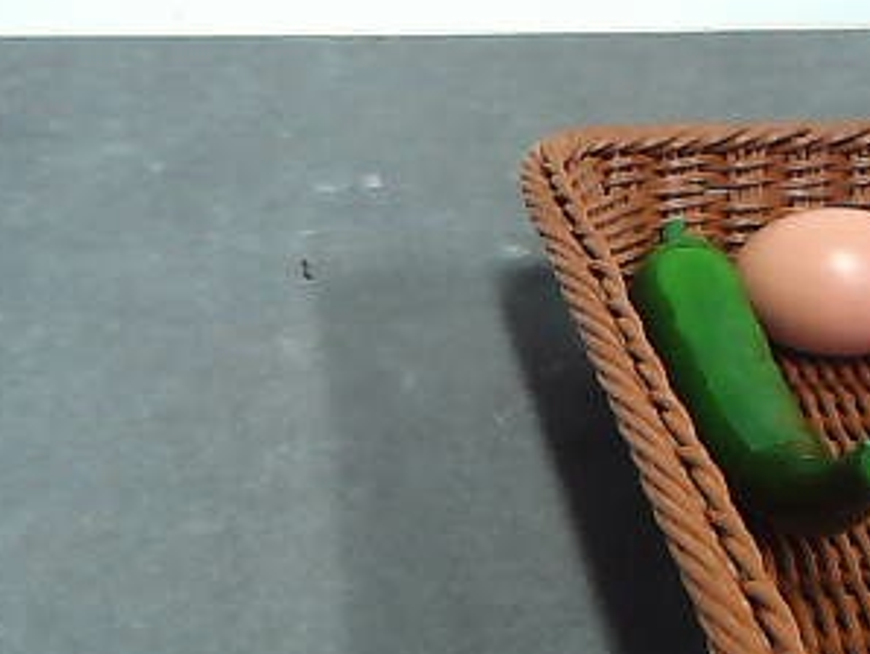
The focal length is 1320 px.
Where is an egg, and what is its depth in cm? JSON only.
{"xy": [842, 281], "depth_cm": 38.0}
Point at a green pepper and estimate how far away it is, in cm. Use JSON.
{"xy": [783, 471], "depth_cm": 30.5}
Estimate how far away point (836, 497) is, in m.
0.277
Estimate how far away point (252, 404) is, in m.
0.400
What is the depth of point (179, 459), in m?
0.374
